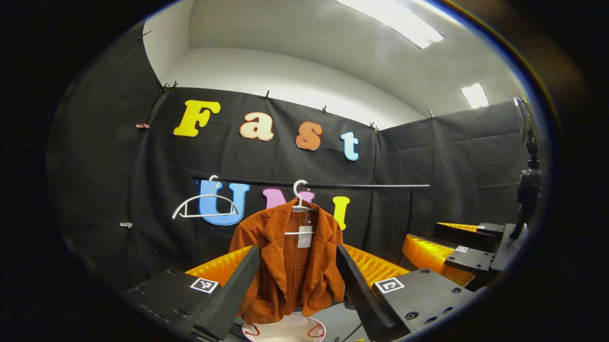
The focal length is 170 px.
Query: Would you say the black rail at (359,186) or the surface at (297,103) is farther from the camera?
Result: the surface at (297,103)
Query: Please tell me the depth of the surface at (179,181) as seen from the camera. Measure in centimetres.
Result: approx. 78.9 cm
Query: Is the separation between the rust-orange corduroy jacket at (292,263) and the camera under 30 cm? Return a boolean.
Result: false
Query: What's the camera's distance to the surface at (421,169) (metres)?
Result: approx. 0.999 m
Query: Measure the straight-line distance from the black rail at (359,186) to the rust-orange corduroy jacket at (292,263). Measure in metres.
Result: approx. 0.373 m
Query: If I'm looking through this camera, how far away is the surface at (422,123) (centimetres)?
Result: approx. 112.2 cm
